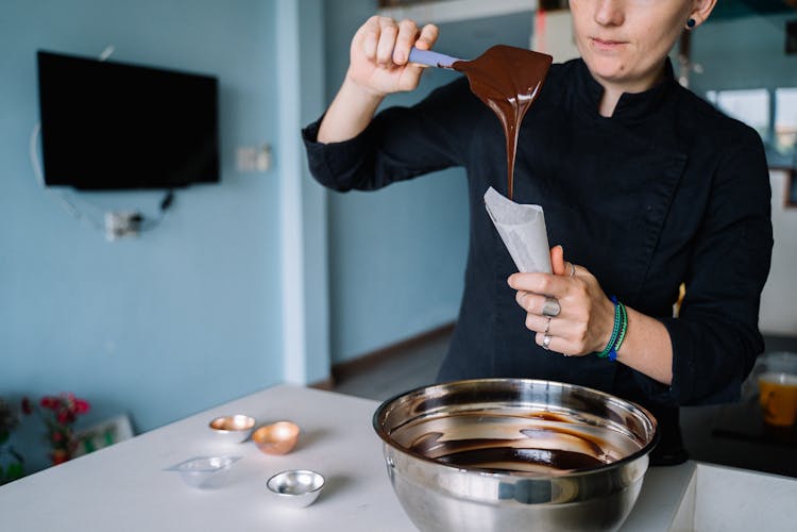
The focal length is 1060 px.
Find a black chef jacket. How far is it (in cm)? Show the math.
Position in the image: (603, 222)
Endpoints: (316, 123), (759, 293)
Apparent span = sqrt((759 - 316)^2 + (293 - 123)^2) = 474 px
Actual span ≈ 58.2 cm
Distance from the camera = focal length * actual span / apparent span = 1060 * 58.2 / 474 = 130.2 cm
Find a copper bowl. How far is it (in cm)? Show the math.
Position in the image: (276, 437)
Endpoints: (253, 441), (299, 432)
Apparent span = sqrt((299 - 253)^2 + (441 - 432)^2) = 47 px
Actual span ≈ 5.3 cm
Distance from the camera = focal length * actual span / apparent span = 1060 * 5.3 / 47 = 119.5 cm
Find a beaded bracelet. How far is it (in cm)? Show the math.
Position in the image: (615, 331)
Endpoints: (610, 360), (622, 303)
Apparent span = sqrt((622 - 610)^2 + (360 - 303)^2) = 58 px
Actual span ≈ 5.9 cm
Distance from the camera = focal length * actual span / apparent span = 1060 * 5.9 / 58 = 107.8 cm
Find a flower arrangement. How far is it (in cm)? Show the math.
Position in the image: (60, 422)
Endpoints: (56, 396), (64, 461)
Apparent span = sqrt((64 - 56)^2 + (461 - 396)^2) = 65 px
Actual span ≈ 15.2 cm
Distance from the camera = focal length * actual span / apparent span = 1060 * 15.2 / 65 = 247.9 cm
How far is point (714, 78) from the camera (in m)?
2.993
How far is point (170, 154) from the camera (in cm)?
280.4
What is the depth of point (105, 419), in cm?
270.2
